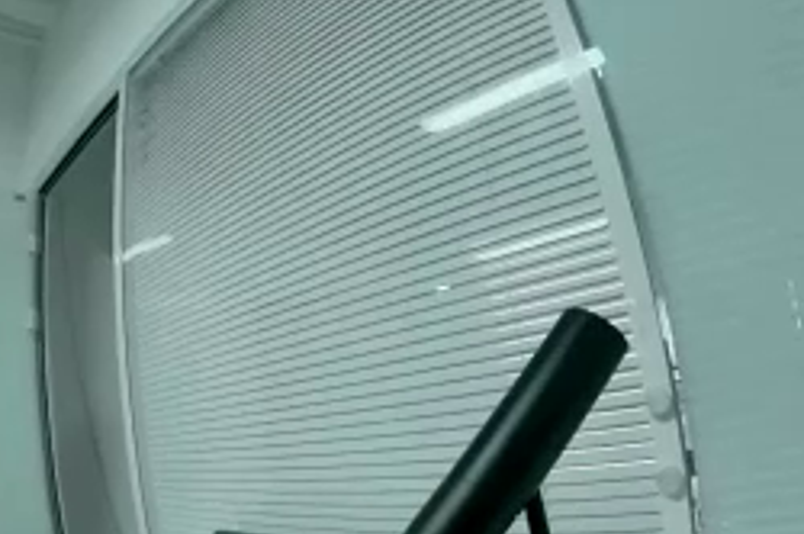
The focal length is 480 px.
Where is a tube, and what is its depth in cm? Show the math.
Pixel: (509, 439)
Edge pixels: (483, 427), (548, 474)
Size in pixels = sqrt((548 - 483)^2 + (474 - 427)^2) = 80 px
Actual size ≈ 4.3 cm
Depth = focal length * actual size / size in pixels = 480 * 4.3 / 80 = 25.8 cm
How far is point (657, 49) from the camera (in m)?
0.537
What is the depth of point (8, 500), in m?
1.538
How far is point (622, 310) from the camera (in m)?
0.568
